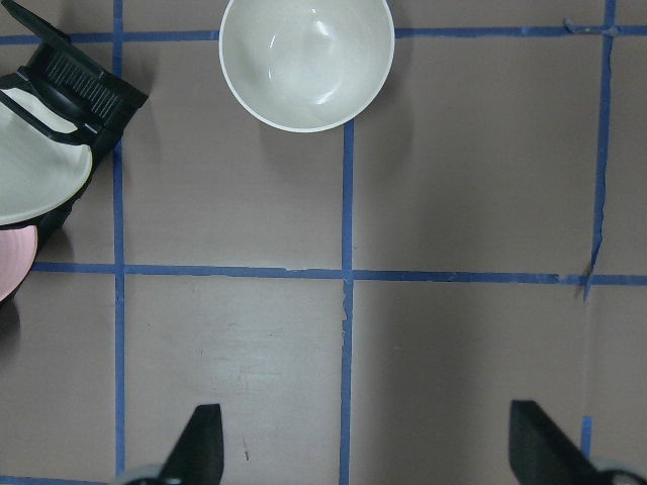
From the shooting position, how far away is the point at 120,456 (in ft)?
1.654

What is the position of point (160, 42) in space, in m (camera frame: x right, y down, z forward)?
(-0.168, -0.204, 0.473)

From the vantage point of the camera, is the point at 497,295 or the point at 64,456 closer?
the point at 497,295

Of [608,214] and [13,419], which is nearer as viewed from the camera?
[608,214]

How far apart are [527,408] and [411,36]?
405 mm

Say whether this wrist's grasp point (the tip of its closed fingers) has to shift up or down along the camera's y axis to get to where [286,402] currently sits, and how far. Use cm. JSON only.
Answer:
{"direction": "down", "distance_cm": 10.7}

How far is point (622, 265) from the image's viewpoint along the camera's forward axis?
0.452 m

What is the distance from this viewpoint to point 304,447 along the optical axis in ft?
1.600

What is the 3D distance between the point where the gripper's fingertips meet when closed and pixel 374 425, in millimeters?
347

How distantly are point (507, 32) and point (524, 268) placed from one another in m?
0.227

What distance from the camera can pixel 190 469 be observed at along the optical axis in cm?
11.4

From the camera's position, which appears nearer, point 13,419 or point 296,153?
point 296,153

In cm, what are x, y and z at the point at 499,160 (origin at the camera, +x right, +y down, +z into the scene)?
(16.8, -8.2, 45.5)

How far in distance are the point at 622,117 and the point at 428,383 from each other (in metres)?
0.318

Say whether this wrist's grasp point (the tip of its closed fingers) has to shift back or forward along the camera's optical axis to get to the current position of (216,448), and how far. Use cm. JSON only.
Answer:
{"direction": "back", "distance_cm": 2.0}

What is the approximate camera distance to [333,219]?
471 millimetres

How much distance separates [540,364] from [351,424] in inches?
7.82

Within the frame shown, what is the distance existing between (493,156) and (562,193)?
0.075 m

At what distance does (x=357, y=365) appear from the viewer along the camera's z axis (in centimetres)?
47.8

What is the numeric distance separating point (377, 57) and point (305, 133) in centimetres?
10.1

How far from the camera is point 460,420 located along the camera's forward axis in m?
0.474

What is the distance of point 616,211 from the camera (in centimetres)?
44.9

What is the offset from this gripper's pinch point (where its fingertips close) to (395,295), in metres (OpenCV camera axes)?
(0.057, -0.006, 0.310)

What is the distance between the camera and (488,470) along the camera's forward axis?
47.5 cm

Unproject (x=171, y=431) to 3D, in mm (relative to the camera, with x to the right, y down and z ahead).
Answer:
(-164, 199, 498)
